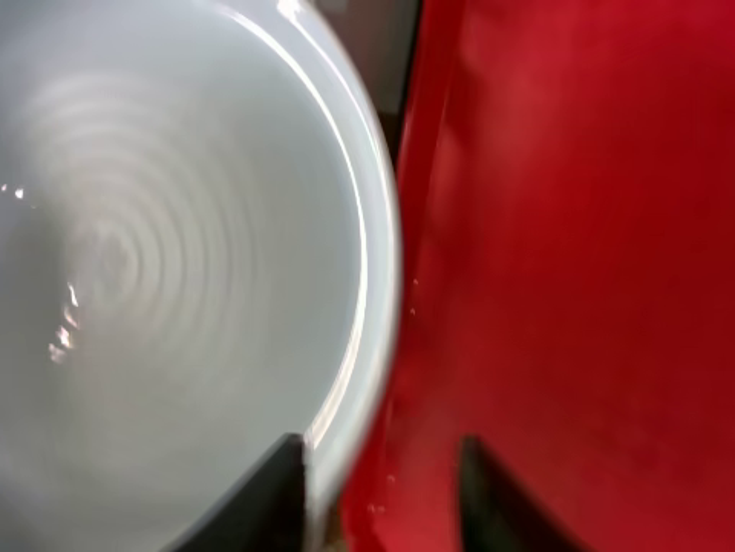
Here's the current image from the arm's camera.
| distance camera to the surface at column 420, row 111 | 27 cm |
| depth at the surface at column 712, row 428 | 20 cm |
| the surface at column 712, row 428 to the surface at column 420, row 111 straight line | 20 cm |
| the surface at column 507, row 308 depth value | 25 cm |
| farther-by the surface at column 405, row 94 vs the surface at column 674, row 522 | 6 cm |
